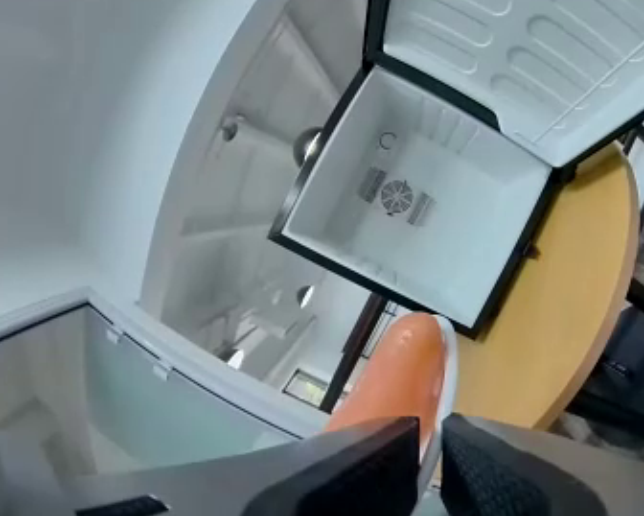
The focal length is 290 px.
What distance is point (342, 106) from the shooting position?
525mm

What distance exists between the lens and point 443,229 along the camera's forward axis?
0.681 meters

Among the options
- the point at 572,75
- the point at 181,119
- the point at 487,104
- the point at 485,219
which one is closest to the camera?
the point at 572,75

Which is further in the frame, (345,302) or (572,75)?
(345,302)

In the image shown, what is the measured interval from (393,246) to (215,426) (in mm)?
1200

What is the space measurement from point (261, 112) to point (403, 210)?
3425 millimetres

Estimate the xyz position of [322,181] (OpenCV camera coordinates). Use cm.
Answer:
(-0.2, -15.5, 59.7)

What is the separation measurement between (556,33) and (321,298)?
12.765ft

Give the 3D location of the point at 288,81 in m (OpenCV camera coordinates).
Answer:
(-0.556, -2.265, 3.635)

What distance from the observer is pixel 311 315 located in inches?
160.92

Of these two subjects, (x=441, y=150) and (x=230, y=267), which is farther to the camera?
(x=230, y=267)

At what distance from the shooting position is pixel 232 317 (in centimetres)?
438.3

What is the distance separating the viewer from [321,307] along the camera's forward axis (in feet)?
13.211

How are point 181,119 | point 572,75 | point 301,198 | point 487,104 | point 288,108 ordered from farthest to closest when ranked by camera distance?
point 288,108 > point 181,119 > point 301,198 > point 487,104 > point 572,75

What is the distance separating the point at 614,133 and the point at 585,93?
7.5 centimetres

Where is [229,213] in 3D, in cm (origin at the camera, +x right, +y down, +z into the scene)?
(-123.5, -57.3, 400.1)

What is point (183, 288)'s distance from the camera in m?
3.961

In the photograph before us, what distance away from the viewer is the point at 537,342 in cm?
32.5

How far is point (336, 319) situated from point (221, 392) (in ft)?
9.113

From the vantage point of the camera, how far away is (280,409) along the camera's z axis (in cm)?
125.6

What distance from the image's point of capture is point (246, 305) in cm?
429.9

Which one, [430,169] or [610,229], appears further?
[430,169]

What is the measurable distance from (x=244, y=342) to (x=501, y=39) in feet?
14.890
